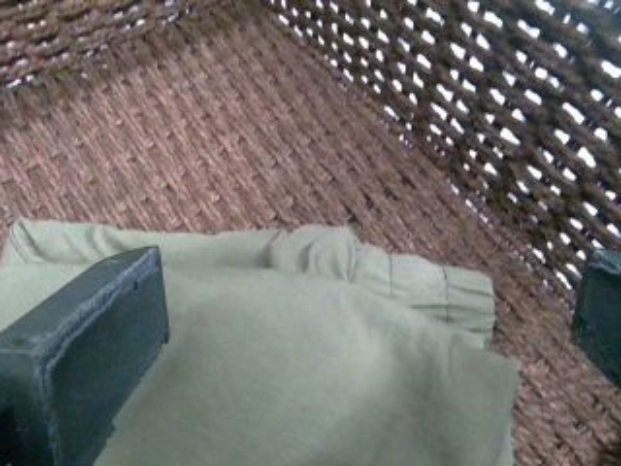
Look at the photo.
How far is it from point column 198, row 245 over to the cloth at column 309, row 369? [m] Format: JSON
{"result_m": 0.077}
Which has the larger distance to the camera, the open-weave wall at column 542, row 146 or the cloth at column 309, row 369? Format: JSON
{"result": "open-weave wall"}
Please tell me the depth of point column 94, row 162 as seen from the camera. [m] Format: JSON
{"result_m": 0.230}
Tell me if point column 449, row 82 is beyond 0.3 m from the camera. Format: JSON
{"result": false}
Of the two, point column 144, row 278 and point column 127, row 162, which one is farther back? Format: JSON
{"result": "point column 127, row 162"}
